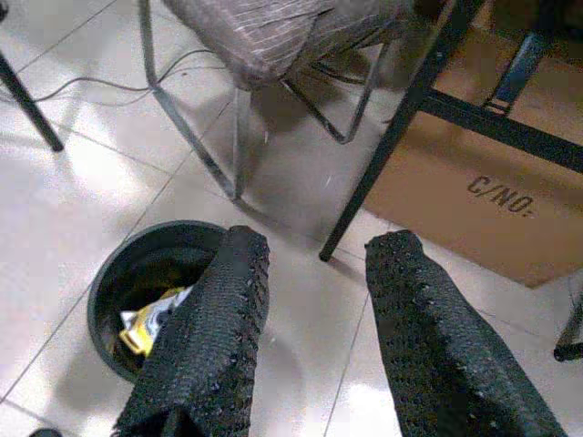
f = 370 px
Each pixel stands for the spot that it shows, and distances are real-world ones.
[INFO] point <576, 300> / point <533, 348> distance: 18.1 cm.
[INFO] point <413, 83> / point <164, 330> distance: 46.0 cm.
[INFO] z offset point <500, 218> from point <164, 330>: 66.3 cm.
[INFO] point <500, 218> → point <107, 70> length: 103.3 cm.
